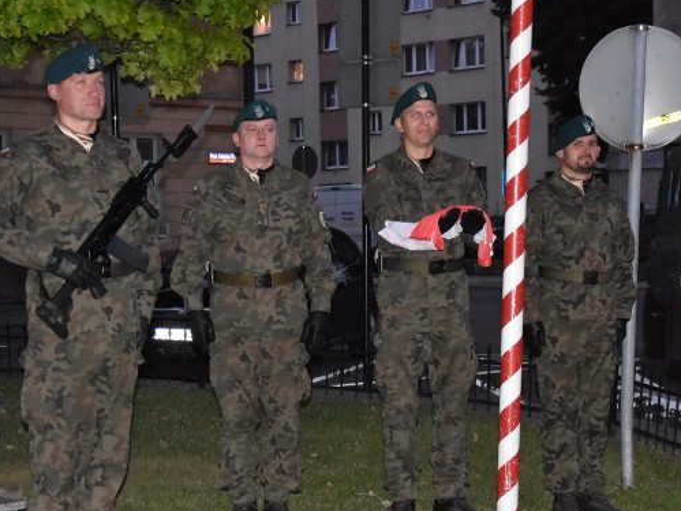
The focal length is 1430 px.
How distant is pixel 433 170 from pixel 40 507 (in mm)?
2714

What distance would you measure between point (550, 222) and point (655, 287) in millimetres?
8697

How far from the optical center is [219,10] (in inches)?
399

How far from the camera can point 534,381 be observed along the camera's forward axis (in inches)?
533

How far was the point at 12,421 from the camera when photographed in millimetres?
11667

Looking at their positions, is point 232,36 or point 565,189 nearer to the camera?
point 565,189

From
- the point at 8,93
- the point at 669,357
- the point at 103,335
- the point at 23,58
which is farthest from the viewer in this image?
the point at 8,93

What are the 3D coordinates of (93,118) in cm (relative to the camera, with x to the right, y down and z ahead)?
(-105, -58, 608)

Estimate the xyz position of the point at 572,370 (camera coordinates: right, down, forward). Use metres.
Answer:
(1.26, 0.63, 7.72)

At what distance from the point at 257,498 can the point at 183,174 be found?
25.2 m

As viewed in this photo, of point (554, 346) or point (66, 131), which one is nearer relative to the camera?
point (66, 131)

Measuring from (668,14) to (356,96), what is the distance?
7.72 metres

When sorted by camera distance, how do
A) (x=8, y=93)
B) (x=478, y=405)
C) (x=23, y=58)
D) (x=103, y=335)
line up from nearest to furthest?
(x=103, y=335)
(x=23, y=58)
(x=478, y=405)
(x=8, y=93)

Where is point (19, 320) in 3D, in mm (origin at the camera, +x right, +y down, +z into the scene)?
(-5620, 1137, 25100)

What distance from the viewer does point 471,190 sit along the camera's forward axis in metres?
7.44

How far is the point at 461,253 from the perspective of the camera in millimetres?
7433

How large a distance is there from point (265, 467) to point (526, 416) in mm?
4934

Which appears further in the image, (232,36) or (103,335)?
(232,36)

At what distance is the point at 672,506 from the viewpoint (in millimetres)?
8066

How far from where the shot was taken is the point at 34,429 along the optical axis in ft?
19.5

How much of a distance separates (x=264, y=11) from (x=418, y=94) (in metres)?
3.55

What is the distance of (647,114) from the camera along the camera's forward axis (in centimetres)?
840

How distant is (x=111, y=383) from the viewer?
239 inches
